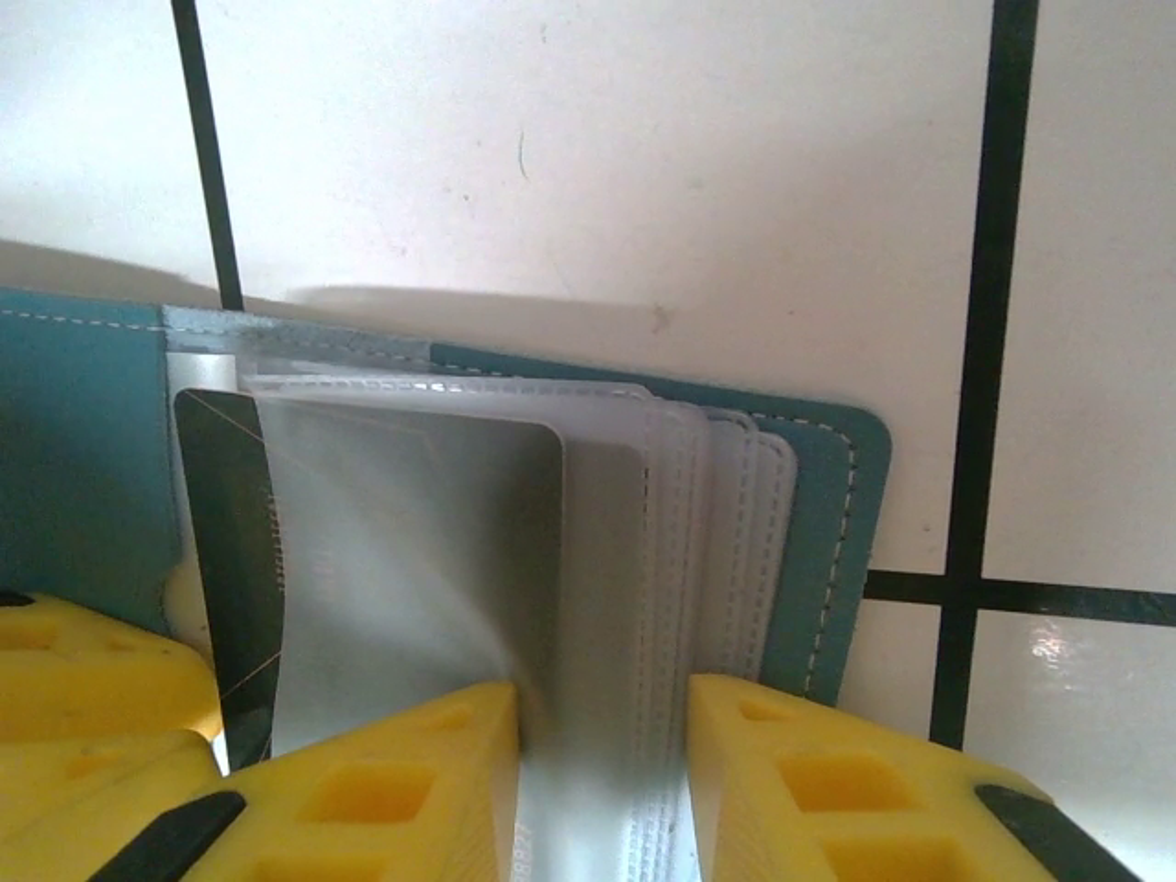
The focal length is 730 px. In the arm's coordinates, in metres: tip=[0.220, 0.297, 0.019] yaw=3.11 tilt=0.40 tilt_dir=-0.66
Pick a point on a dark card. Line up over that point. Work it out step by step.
Dark card: at (228, 554)
Going straight down, the gripper lands at: (603, 716)
Gap right in the picture ≈ -0.055 m
Gap up in the picture ≈ 0.017 m
Picture right, in the arm's axes = (cos(yaw), sin(yaw)) = (cos(3.11), sin(3.11)) = (-1.000, 0.032)
Picture up, in the arm's axes = (-sin(yaw), cos(yaw)) = (-0.032, -1.000)
Move = gap right × picture right + gap up × picture up = -0.055 × (-1.000, 0.032) + 0.017 × (-0.032, -1.000) = (0.054, -0.019) m
New position = tip + move = (0.220, 0.297) + (0.054, -0.019) = (0.274, 0.278) m
Length of the move = √(0.054² + (-0.019)²) = 0.057 m
Lined up already (within 0.02 m)? 0.057 ≥ 0.02, so no
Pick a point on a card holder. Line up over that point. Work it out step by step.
Card holder: at (827, 533)
Going straight down, the gripper lands at: (603, 716)
Gap right in the picture ≈ 0.026 m
Gap up in the picture ≈ 0.025 m
Picture right, in the arm's axes = (cos(yaw), sin(yaw)) = (cos(3.11), sin(3.11)) = (-1.000, 0.032)
Picture up, in the arm's axes = (-sin(yaw), cos(yaw)) = (-0.032, -1.000)
Move = gap right × picture right + gap up × picture up = 0.026 × (-1.000, 0.032) + 0.025 × (-0.032, -1.000) = (-0.027, -0.024) m
New position = tip + move = (0.220, 0.297) + (-0.027, -0.024) = (0.193, 0.273) m
Length of the move = √((-0.027)² + (-0.024)²) = 0.036 m
Lined up already (within 0.02 m)? 0.036 ≥ 0.02, so no
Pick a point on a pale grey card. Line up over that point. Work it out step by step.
Pale grey card: at (425, 554)
Going straight down, the gripper lands at: (603, 716)
Gap right in the picture ≈ -0.022 m
Gap up in the picture ≈ 0.021 m
Picture right, in the arm's axes = (cos(yaw), sin(yaw)) = (cos(3.11), sin(3.11)) = (-1.000, 0.032)
Picture up, in the arm's axes = (-sin(yaw), cos(yaw)) = (-0.032, -1.000)
Move = gap right × picture right + gap up × picture up = -0.022 × (-1.000, 0.032) + 0.021 × (-0.032, -1.000) = (0.021, -0.022) m
New position = tip + move = (0.220, 0.297) + (0.021, -0.022) = (0.241, 0.275) m
Length of the move = √(0.021² + (-0.022)²) = 0.030 m
Lined up already (within 0.02 m)? 0.030 ≥ 0.02, so no
